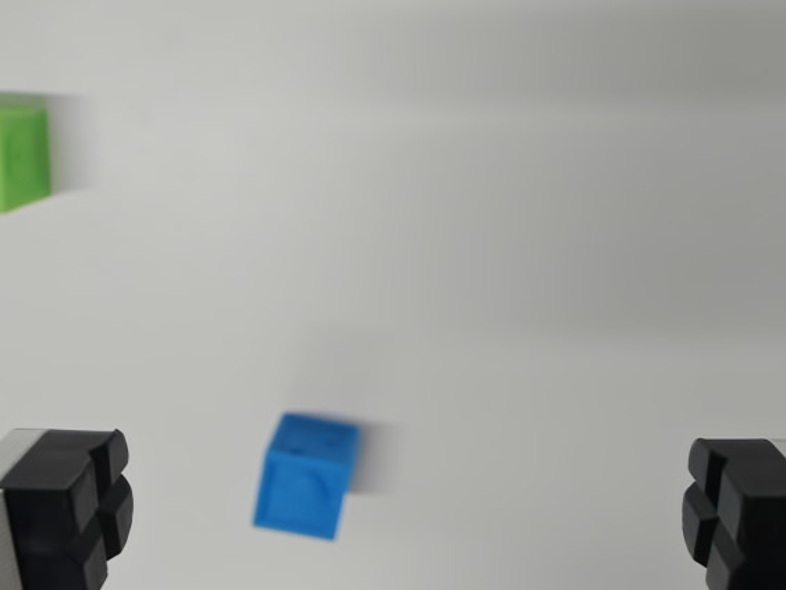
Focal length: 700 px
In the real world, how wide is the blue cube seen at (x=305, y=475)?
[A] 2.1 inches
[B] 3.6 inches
A
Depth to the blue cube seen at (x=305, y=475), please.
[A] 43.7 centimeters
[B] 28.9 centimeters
A
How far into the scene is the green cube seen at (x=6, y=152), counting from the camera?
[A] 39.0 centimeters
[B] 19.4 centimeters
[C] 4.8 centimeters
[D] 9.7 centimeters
A
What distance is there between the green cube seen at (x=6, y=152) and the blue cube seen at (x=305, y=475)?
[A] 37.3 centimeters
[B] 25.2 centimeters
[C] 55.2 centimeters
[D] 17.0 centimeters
B
